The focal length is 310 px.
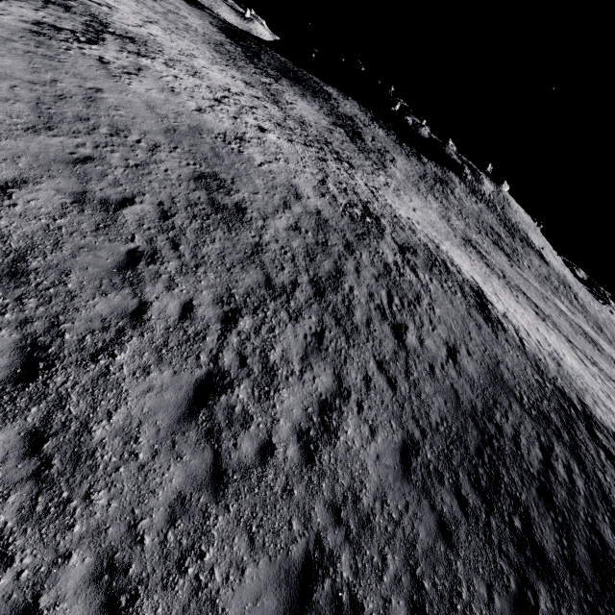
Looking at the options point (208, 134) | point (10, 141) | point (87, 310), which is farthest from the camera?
point (208, 134)

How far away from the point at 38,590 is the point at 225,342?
5098 millimetres

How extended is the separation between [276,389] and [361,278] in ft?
24.8

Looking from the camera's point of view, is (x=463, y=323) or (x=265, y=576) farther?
(x=463, y=323)

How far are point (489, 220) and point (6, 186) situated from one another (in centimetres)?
7210

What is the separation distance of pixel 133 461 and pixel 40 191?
7.31 m

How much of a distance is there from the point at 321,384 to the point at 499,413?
26.5ft

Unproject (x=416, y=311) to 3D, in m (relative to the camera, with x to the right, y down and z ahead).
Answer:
(5.10, 0.20, 14.38)

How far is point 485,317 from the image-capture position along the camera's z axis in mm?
18672

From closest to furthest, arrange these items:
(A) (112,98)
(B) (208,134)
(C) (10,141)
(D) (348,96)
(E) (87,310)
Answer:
(E) (87,310)
(C) (10,141)
(A) (112,98)
(B) (208,134)
(D) (348,96)

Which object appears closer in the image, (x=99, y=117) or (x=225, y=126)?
(x=99, y=117)

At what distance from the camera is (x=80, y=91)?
453 inches

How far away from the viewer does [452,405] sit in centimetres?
1101

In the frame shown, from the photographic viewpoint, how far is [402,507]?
298 inches

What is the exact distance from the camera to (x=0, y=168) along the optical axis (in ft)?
25.4

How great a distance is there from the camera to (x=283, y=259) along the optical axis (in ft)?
38.4

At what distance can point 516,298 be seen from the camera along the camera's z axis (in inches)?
1228

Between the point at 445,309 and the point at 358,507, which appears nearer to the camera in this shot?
the point at 358,507

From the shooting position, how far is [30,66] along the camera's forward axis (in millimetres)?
10781

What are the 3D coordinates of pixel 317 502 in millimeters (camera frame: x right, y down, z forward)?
(220, 4244, 6707)

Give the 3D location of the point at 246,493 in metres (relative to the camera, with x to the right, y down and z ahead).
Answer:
(-1.22, 3.72, 6.16)

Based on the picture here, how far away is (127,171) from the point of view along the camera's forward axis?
10188mm

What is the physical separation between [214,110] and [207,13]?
70608mm
